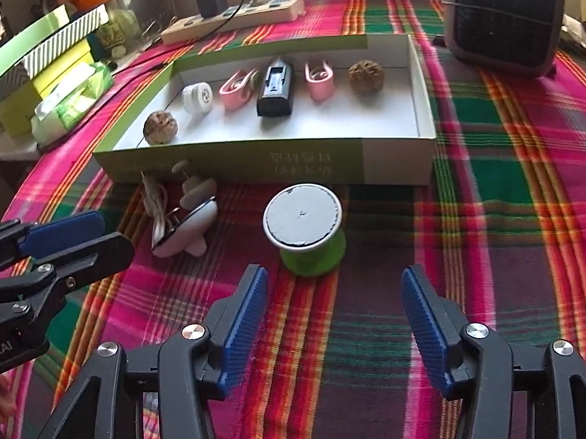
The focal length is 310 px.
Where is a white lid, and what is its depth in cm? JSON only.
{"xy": [302, 216], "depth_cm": 12.8}
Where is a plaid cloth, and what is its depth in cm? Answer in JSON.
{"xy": [556, 218], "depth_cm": 14.4}
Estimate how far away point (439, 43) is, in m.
0.300
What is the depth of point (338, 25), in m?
0.371
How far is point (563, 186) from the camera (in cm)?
15.8
